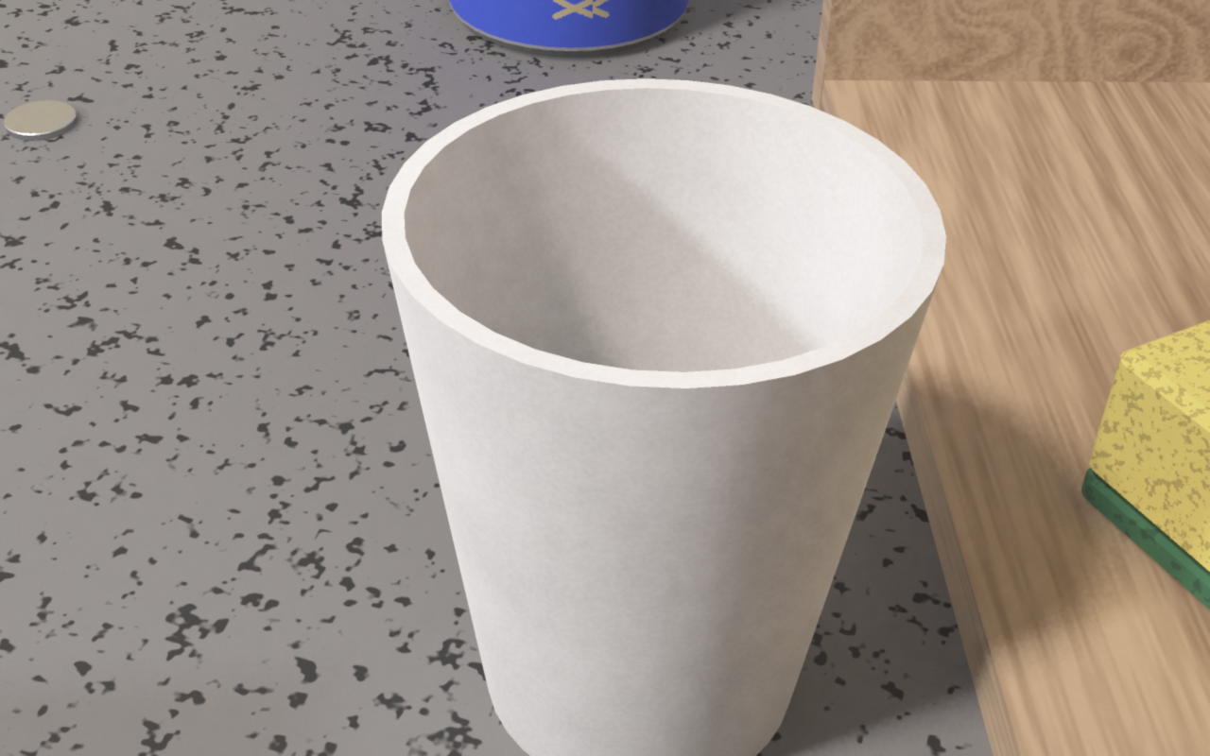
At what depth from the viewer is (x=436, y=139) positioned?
0.219 m

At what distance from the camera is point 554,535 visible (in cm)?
20.1

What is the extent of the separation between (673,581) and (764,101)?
7.6 centimetres

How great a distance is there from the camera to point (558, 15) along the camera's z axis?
1.415 ft

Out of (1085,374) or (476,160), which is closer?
(476,160)

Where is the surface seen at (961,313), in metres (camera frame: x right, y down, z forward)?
(0.077, -0.014, 0.327)

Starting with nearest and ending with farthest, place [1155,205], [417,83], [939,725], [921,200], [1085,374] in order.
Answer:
[921,200] → [939,725] → [1085,374] → [1155,205] → [417,83]

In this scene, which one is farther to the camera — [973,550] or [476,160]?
[973,550]

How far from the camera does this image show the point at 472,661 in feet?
0.868

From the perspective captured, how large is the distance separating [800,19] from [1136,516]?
0.241 metres

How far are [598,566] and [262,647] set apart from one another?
0.297ft

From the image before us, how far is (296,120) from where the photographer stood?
0.412 m

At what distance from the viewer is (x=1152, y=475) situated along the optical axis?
26.3 centimetres

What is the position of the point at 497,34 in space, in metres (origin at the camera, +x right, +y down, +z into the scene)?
(-0.031, -0.100, 0.441)

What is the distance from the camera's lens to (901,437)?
314 millimetres

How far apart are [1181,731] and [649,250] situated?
11.5 cm

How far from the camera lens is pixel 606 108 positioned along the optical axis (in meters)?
0.234
